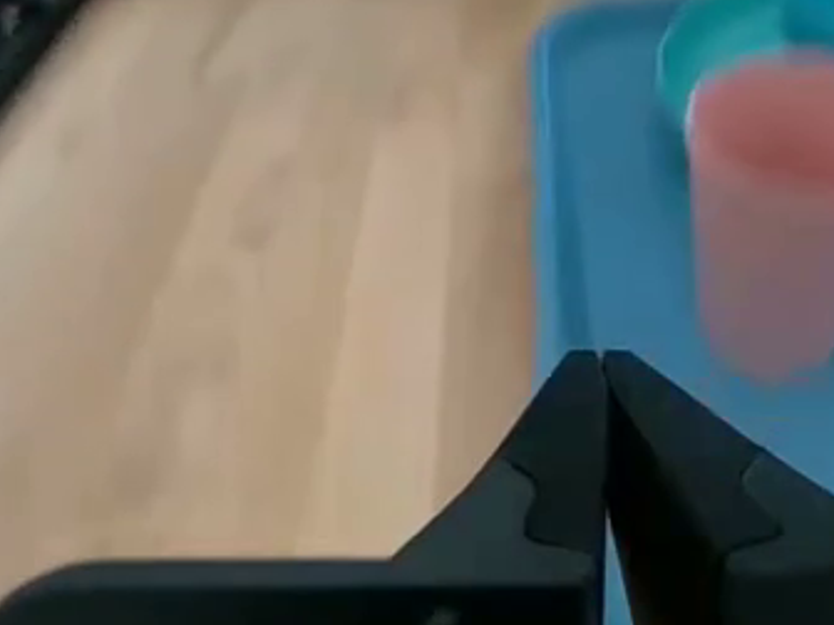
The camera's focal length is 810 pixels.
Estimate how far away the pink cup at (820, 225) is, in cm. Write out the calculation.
Physical span: about 12.2 cm
Edge pixels: (810, 50), (828, 357)
Span in the image = sqrt((828 - 810)^2 + (357 - 50)^2) = 308 px
Distance from the camera = focal length * physical span / span in the image = 810 * 12.2 / 308 = 32.1 cm
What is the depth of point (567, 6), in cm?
57.5
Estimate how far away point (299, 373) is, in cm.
35.4
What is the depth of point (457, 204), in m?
0.430
